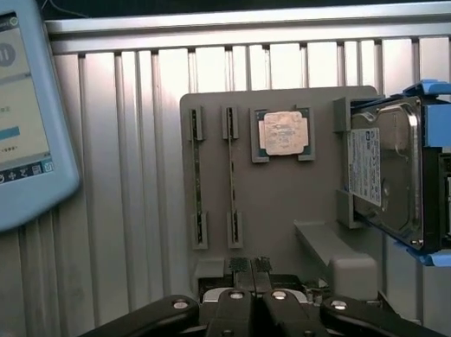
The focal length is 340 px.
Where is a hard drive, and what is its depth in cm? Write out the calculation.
Position in the image: (398, 175)
Endpoints: (399, 97), (399, 240)
Size in the image = 240 - 97 = 143 px
Actual size: about 10.2 cm
Depth = focal length * actual size / size in the image = 340 * 10.2 / 143 = 24.3 cm
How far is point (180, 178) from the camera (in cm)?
36.7
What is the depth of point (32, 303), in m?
0.38
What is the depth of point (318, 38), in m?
0.36
